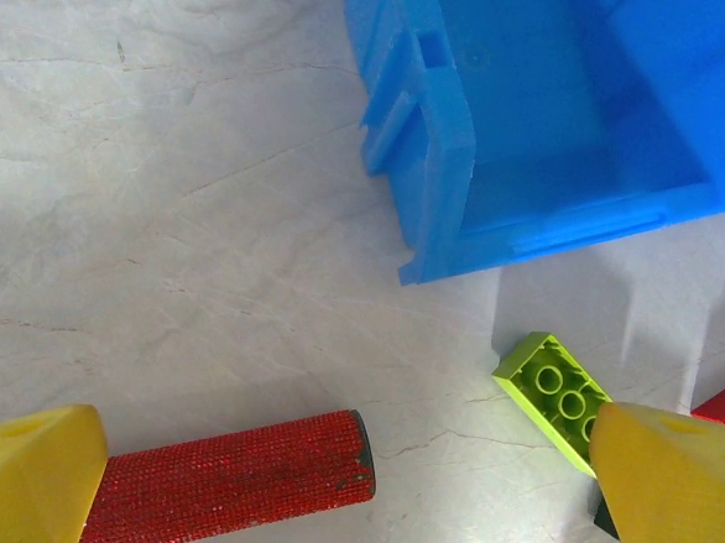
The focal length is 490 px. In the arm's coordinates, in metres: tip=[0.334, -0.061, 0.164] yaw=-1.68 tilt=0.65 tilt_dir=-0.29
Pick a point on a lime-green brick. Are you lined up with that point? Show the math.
Lime-green brick: pixel (554, 395)
Where the gripper would land if it went straight down: (305, 377)
Error right in the image ≈ 0.117 m
Error up in the image ≈ -0.009 m
Image right, in the arm's axes = (cos(yaw), sin(yaw)) = (cos(-1.68), sin(-1.68)) = (-0.109, -0.994)
Image up, in the arm's axes = (-sin(yaw), cos(yaw)) = (0.994, -0.109)
Move = error right * image right + error up * image up = 0.117 * (-0.109, -0.994) + (-0.009) * (0.994, -0.109) = (-0.022, -0.115) m
Target = tip + move = (0.334, -0.061) + (-0.022, -0.115) = (0.312, -0.176) m
Length of the move = sqrt((-0.022)^2 + (-0.115)^2) = 0.117 m
Lined up (within 0.02 m)? 0.117 >= 0.02, so no
